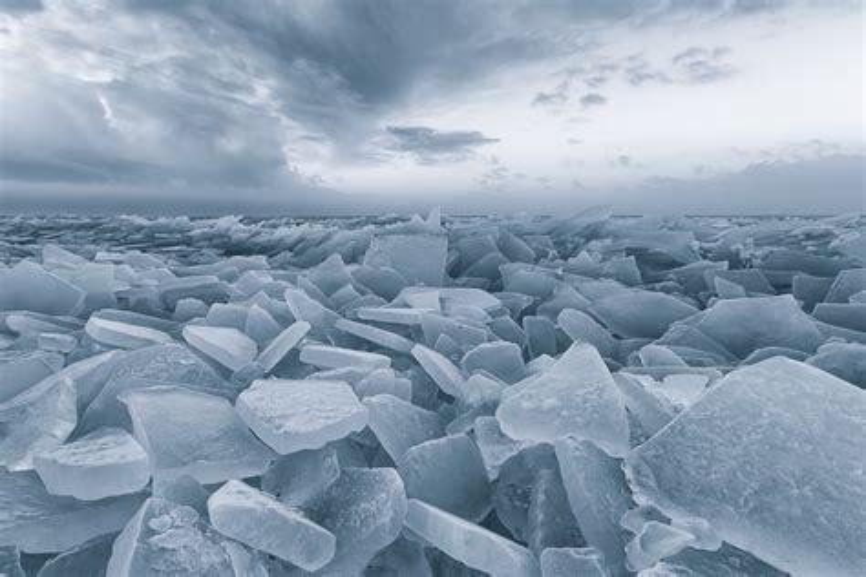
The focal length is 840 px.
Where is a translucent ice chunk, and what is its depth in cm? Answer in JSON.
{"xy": [194, 435], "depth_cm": 210.8}
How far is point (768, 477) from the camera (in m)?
1.922
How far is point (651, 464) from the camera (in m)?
1.979
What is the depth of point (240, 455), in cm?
206.7
